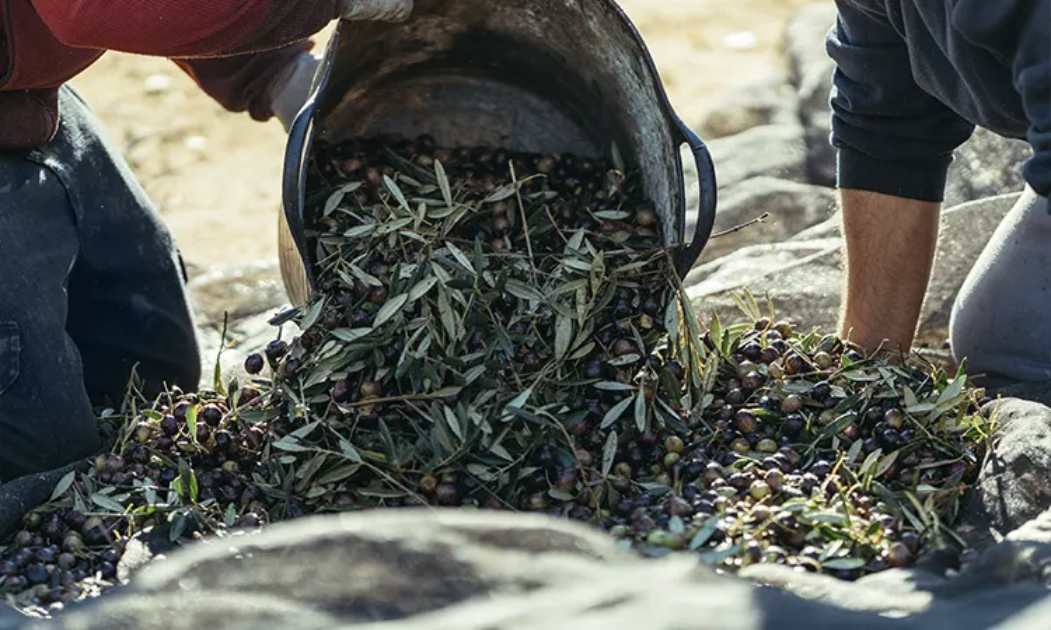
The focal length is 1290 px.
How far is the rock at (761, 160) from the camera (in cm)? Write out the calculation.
Edges: (713, 161), (804, 145)
Real size ≈ 32.3 cm
Size in the image = √((804 - 713)² + (161 - 145)²) = 92 px
Distance from the camera = focal length · real size / size in the image = 1290 · 32.3 / 92 = 452.9 cm
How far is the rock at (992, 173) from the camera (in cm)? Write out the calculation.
Edges: (946, 182), (1023, 182)
Real size ≈ 23.6 cm
Size in the image = 1023 - 946 = 77 px
Distance from the camera = focal length · real size / size in the image = 1290 · 23.6 / 77 = 395.4 cm
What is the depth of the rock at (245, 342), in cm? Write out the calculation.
Edges: (197, 333), (299, 333)
Real size ≈ 28.1 cm
Size in the image = 299 - 197 = 102 px
Distance from the camera = focal length · real size / size in the image = 1290 · 28.1 / 102 = 355.4 cm
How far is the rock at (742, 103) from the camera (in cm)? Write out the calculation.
Edges: (704, 114), (796, 97)
Real size ≈ 37.1 cm
Size in the image = √((796 - 704)² + (114 - 97)²) = 94 px
Distance from the camera = focal length · real size / size in the image = 1290 · 37.1 / 94 = 509.1 cm
